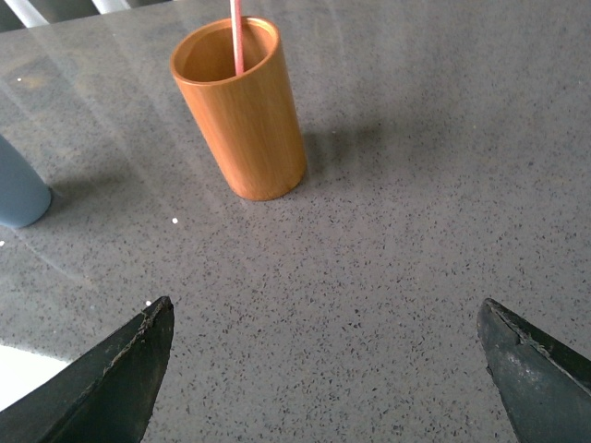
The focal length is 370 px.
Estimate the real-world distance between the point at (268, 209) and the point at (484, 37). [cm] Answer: About 32.5 cm.
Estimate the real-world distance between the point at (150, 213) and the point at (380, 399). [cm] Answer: About 26.1 cm.
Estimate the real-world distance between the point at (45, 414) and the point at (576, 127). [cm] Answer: About 41.8 cm.
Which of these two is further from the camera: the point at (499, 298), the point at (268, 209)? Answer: The point at (268, 209), I'd say.
